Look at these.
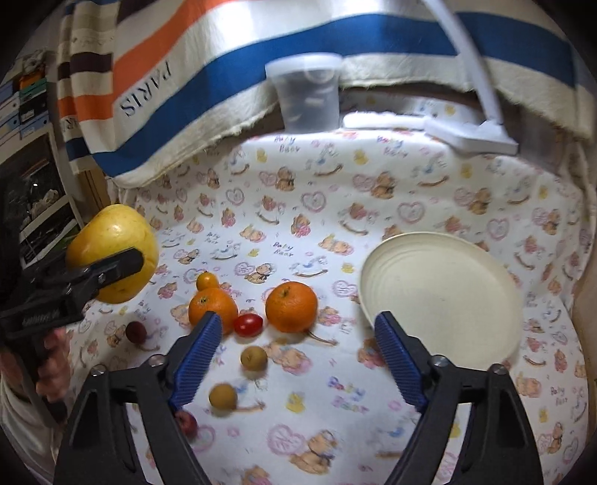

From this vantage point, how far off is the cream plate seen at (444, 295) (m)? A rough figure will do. 0.21 m
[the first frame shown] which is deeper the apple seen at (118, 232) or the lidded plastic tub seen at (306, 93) The lidded plastic tub
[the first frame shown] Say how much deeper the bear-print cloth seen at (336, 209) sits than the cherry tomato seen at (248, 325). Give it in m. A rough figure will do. 0.10 m
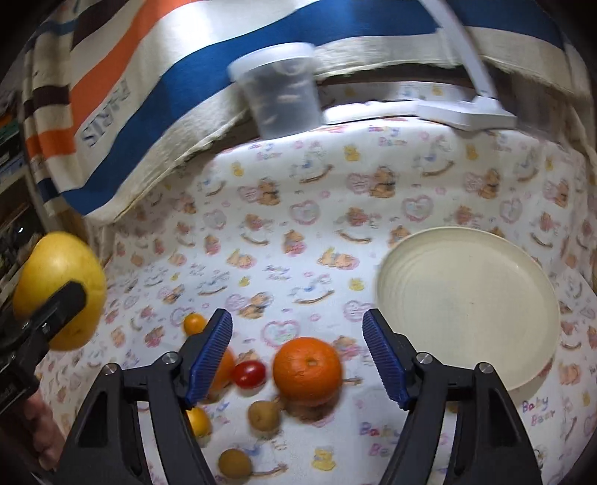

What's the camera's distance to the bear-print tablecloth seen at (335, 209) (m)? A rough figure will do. 0.26 m
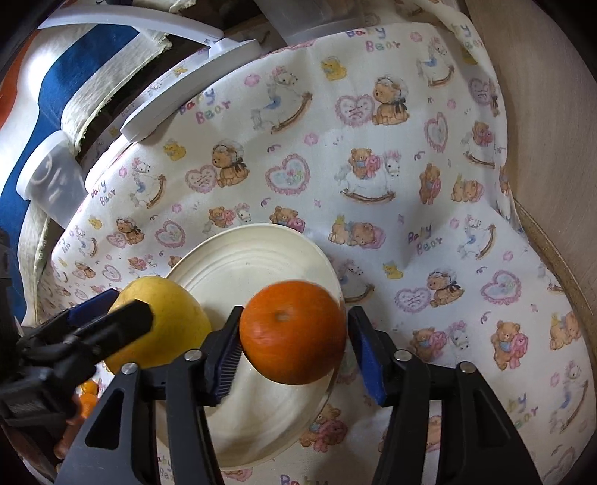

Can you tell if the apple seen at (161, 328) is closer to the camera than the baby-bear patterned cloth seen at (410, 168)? Yes
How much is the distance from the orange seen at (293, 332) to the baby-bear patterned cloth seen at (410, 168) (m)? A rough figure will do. 0.14 m
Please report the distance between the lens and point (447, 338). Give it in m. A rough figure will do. 0.11 m
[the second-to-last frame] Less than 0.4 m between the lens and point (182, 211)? Yes
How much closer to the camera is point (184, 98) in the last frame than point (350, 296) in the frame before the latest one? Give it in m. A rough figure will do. 0.10 m
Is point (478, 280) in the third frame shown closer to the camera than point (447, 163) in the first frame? Yes
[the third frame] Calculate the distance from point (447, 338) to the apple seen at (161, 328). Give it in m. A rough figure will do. 0.18 m
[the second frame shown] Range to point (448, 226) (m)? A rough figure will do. 0.22 m
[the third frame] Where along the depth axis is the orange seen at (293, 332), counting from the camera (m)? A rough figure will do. 0.09 m
